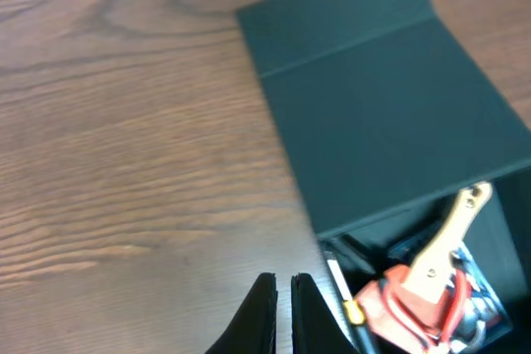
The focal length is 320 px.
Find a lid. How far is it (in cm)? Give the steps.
Position in the image: (400, 128)
Edges: (277, 126), (469, 57)
Size in pixels = sqrt((469 - 277)**2 + (126 - 57)**2) = 204 px
True size ~ 19.5 cm
Depth = focal length * true size / size in pixels = 320 * 19.5 / 204 = 30.6 cm
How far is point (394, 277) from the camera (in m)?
0.306
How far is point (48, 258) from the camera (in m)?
0.347
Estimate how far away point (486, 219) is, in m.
0.337
